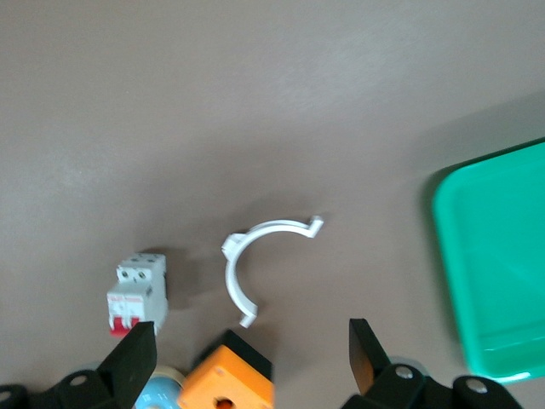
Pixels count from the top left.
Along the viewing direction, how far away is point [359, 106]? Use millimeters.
327 mm
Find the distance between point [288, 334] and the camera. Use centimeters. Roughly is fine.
40 cm
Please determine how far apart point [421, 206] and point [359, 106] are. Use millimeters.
127 mm
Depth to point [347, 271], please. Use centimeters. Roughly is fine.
38 cm
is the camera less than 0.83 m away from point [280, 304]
yes
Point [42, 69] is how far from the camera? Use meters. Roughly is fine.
0.33 m
